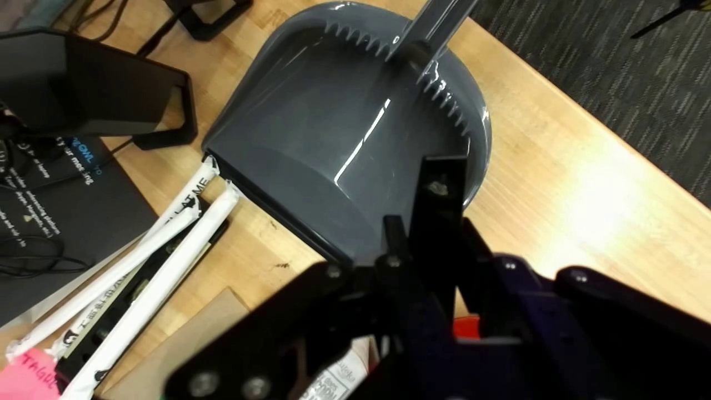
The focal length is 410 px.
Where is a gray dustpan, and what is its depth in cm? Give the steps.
Location: (356, 100)
Edge pixels: (207, 135), (490, 129)
Size in pixels = √((490 − 207)² + (135 − 129)²) = 283 px
Real size ≈ 25.3 cm
Distance = focal length × real size ÷ size in pixels = 410 × 25.3 ÷ 283 = 36.7 cm
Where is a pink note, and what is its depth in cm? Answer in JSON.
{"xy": [28, 382], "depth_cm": 39.9}
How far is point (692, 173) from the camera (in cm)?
132.4
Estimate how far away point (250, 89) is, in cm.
36.5
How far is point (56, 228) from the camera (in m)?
0.38
